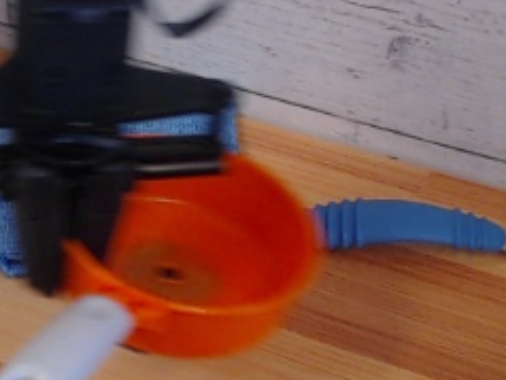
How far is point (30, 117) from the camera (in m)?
0.38
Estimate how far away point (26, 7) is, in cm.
37.4
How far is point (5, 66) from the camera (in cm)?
39.6
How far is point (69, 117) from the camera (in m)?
0.38
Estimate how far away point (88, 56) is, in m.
0.37
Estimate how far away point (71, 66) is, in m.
0.37
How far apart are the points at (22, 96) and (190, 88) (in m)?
0.05
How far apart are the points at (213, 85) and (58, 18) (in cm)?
6.2
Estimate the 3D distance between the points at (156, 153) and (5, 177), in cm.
4.7
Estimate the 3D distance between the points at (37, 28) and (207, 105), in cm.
6.0
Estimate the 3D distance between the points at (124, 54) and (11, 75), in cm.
4.2
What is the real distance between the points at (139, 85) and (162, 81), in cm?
0.8
